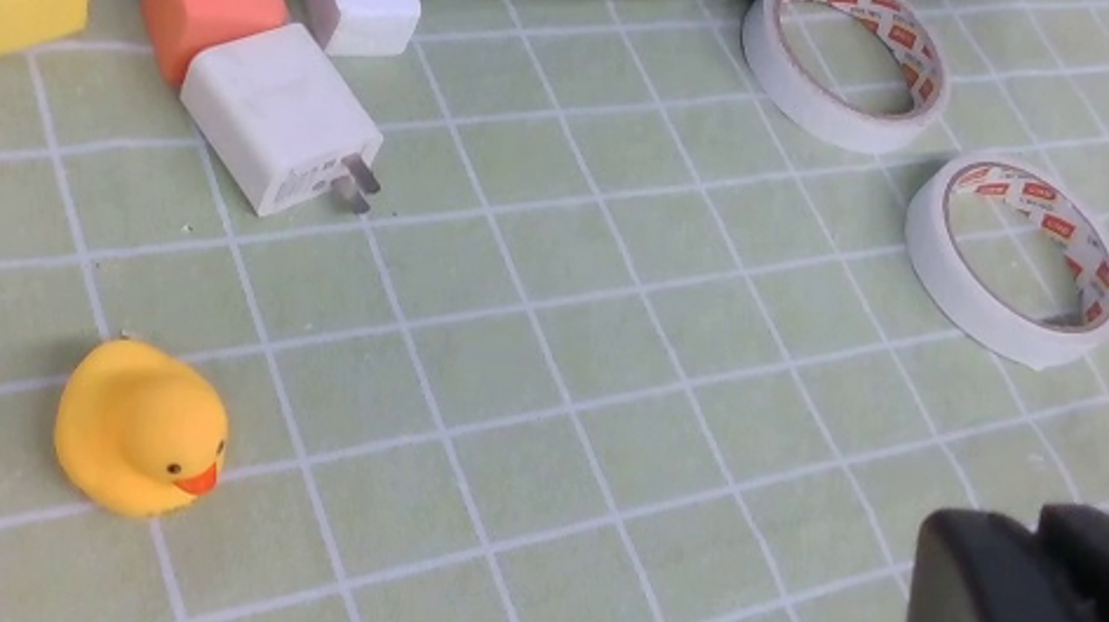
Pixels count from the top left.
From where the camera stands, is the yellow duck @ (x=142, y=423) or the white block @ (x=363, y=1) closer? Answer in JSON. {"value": "yellow duck"}
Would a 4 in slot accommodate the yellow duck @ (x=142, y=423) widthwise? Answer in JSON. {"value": true}
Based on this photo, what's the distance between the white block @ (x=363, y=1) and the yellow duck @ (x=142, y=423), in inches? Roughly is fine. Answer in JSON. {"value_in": 8}
